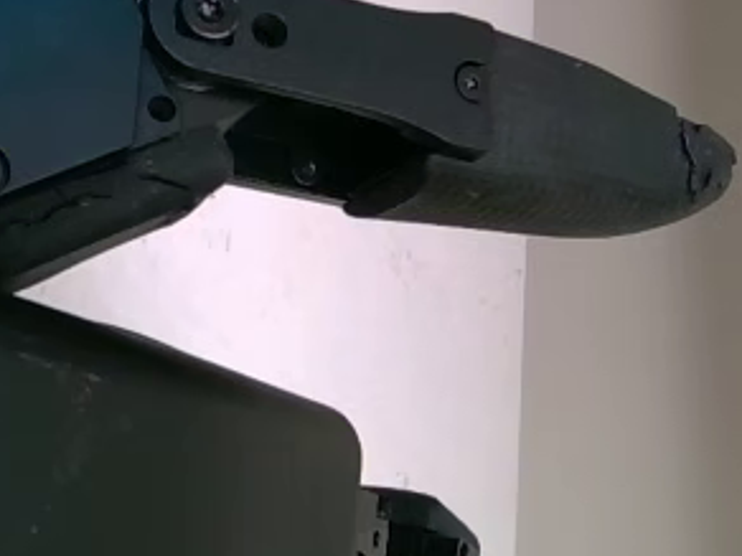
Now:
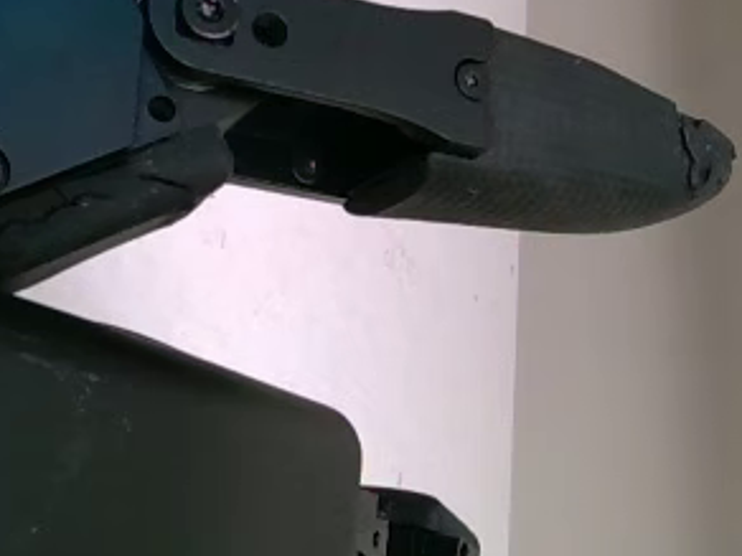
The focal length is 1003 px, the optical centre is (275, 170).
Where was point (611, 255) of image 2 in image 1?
[618, 258]
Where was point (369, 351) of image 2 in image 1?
[375, 356]
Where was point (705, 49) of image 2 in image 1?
[713, 52]
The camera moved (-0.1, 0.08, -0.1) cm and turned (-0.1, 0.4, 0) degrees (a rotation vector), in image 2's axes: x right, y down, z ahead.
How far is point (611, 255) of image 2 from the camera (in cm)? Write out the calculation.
In image 1: (618, 258)
Lens distortion: small
Corrected for the turn = (618, 258) rotated by (0.1, -0.4, 0) degrees = (610, 256)
Parallax in x = 610 − 611 = -1 px, too small to triangulate
Depth ≈ 73.4 cm
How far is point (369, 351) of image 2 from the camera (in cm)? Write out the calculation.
In image 1: (375, 356)
Lens distortion: small
Corrected for the turn = (375, 356) rotated by (0.1, -0.4, 0) degrees = (368, 354)
Parallax in y = 354 − 351 = 3 px, too small to triangulate
Depth ≈ 45.6 cm
